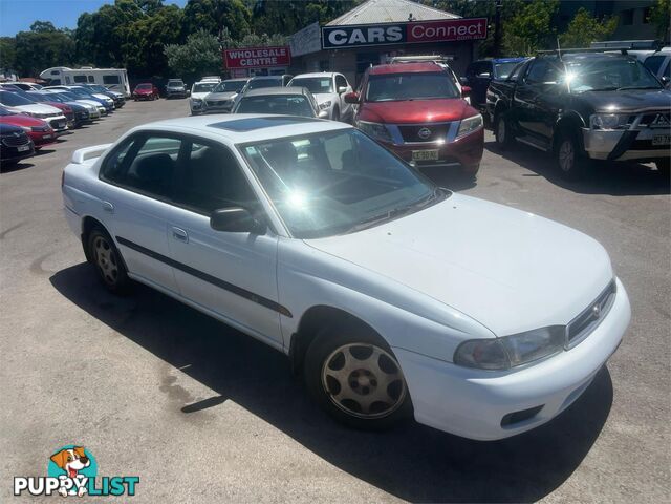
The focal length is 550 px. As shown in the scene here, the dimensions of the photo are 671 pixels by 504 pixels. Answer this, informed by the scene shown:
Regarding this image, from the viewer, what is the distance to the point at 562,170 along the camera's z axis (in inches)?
339

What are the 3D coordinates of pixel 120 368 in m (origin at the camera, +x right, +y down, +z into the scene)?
(-1.49, 0.80, 3.82)

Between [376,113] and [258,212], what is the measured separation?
216 inches

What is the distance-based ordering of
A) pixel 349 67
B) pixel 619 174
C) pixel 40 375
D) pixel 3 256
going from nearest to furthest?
pixel 40 375 → pixel 3 256 → pixel 619 174 → pixel 349 67

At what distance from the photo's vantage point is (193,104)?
24.4 metres

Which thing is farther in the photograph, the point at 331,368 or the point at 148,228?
the point at 148,228

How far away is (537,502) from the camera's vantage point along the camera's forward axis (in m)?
2.54

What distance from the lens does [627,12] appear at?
39656mm

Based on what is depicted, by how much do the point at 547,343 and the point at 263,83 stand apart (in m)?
20.4

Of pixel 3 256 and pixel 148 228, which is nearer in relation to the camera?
pixel 148 228

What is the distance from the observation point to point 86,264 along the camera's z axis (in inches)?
231

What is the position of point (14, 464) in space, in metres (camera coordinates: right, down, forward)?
(-1.71, 1.13, 2.92)

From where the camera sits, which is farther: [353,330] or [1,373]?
[1,373]

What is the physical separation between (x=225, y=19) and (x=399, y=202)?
217 ft

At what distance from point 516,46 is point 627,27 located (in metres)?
15.1

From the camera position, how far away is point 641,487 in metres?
2.60

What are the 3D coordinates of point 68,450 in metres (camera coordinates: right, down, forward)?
(-1.46, 1.09, 3.02)

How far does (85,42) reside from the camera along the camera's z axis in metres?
76.2

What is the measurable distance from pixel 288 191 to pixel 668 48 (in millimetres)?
13050

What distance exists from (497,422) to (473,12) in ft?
189

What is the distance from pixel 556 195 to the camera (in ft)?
25.6

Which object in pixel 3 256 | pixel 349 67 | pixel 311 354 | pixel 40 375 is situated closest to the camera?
pixel 311 354

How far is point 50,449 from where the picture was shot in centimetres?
304
